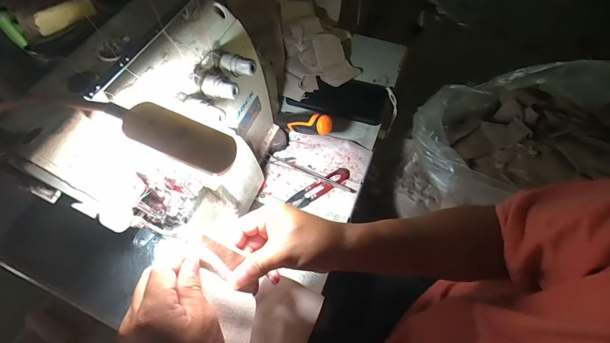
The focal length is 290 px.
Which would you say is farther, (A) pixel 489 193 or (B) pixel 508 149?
(B) pixel 508 149

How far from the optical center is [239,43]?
0.33 metres

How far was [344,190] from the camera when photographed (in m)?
0.43

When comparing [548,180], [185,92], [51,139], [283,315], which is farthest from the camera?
[548,180]

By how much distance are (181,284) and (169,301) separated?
21mm

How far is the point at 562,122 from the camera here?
491mm

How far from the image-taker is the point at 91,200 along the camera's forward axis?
0.712ft

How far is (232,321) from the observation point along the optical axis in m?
0.23

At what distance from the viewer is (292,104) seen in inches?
20.08

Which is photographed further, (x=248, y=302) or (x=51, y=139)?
(x=248, y=302)

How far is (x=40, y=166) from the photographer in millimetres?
188

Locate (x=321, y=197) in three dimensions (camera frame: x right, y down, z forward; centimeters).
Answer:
(2.5, 3.7, 43.1)

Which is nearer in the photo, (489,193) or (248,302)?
(248,302)

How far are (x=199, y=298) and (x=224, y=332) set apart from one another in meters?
0.04

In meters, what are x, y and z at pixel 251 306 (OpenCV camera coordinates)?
(-0.044, 0.110, 0.241)

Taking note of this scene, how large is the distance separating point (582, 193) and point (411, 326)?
25.5cm

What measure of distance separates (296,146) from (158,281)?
0.30 metres

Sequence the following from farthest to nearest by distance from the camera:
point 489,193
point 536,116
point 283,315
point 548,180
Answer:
1. point 536,116
2. point 548,180
3. point 489,193
4. point 283,315

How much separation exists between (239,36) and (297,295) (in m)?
0.29

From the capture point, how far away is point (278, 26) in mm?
504

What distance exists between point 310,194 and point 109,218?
0.26m

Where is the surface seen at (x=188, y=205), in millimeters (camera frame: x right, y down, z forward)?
(-122, 35, 309)

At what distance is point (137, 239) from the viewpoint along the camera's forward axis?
0.29m
